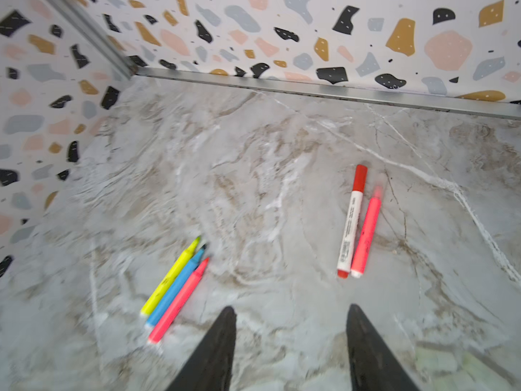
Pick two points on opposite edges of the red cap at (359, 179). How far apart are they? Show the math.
Physical size ≈ 3.6 cm
Endpoints: (358, 191), (362, 164)
Size in the image = √((362 - 358)² + (191 - 164)²) = 27 px
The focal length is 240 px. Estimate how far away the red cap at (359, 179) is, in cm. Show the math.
Distance = focal length · physical size / size in the image = 240 · 3.6 / 27 = 32.0 cm
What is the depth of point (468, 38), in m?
0.314
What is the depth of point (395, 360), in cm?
6.7
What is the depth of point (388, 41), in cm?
35.5
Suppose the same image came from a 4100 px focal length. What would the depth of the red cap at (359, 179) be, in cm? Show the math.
Distance = focal length · physical size / size in the image = 4100 · 3.6 / 27 = 546.7 cm
